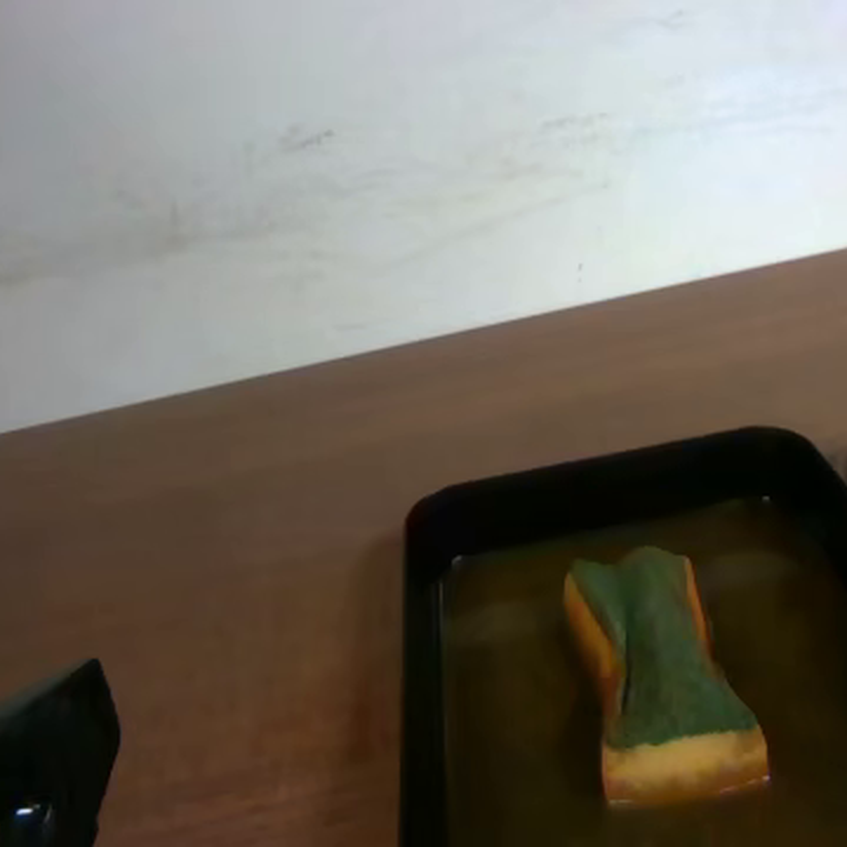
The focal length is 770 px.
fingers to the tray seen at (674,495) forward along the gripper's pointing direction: 9.7 inches.
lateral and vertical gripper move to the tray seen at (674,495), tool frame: Right 3.4 inches, then down 4.8 inches.
